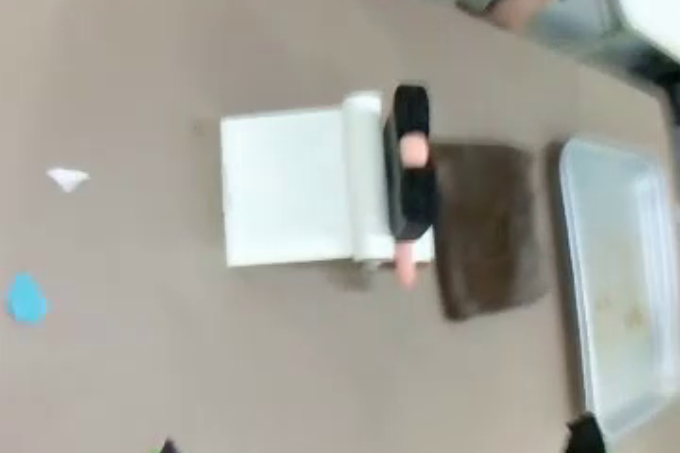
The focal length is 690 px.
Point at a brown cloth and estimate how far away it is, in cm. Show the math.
Position in the image: (488, 246)
Edge pixels: (475, 141), (496, 312)
Size in pixels = sqrt((496 - 475)^2 + (312 - 141)^2) = 172 px
True size: about 16.2 cm
Depth = focal length * true size / size in pixels = 690 * 16.2 / 172 = 65.0 cm
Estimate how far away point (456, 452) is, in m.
0.58
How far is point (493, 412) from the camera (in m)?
0.62
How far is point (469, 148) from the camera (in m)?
0.63
